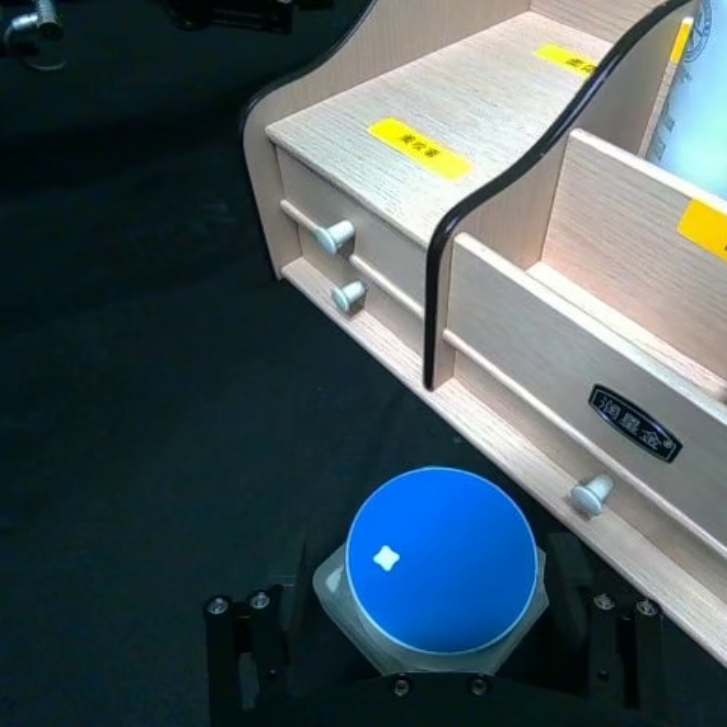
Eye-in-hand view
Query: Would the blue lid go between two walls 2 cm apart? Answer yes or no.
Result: No
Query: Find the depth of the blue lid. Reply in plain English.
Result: 16.7 cm or so.
